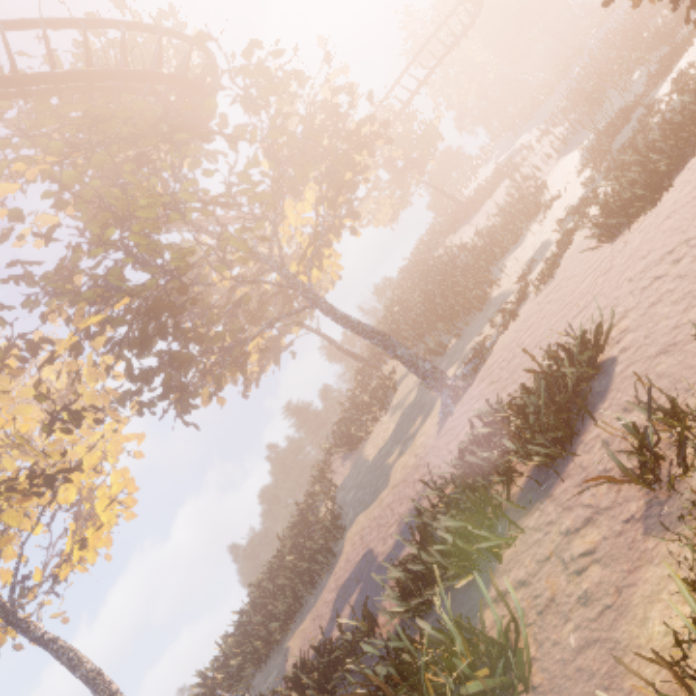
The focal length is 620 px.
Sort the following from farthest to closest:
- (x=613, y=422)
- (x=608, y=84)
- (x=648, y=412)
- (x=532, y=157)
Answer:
(x=532, y=157) > (x=608, y=84) > (x=613, y=422) > (x=648, y=412)

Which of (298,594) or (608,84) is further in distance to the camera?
(608,84)

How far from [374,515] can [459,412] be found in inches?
195

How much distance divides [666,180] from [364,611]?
1222cm

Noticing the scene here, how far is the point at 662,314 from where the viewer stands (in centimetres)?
1032

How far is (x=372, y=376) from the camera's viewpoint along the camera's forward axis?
38502 mm

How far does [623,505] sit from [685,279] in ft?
16.2

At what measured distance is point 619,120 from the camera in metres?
25.8

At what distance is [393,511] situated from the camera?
20.1 metres

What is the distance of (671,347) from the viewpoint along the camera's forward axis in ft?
30.7

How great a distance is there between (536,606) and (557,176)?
88.3 ft

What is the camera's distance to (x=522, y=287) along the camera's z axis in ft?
73.4

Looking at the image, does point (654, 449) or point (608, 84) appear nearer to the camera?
point (654, 449)

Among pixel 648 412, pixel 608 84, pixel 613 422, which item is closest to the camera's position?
pixel 648 412

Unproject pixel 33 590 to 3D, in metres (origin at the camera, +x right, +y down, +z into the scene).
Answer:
(-13.00, 10.13, 29.02)

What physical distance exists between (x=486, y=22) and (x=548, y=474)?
5601 centimetres

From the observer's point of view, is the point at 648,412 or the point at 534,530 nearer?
the point at 648,412

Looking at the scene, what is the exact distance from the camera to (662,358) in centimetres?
935

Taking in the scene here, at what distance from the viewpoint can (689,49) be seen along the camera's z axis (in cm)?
2286

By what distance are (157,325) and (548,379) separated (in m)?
14.3

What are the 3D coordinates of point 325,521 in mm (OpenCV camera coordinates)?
(-734, 7383, 27727)

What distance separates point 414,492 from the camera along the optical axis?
19.1 m

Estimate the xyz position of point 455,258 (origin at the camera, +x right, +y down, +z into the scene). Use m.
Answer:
(7.14, -5.91, 39.18)
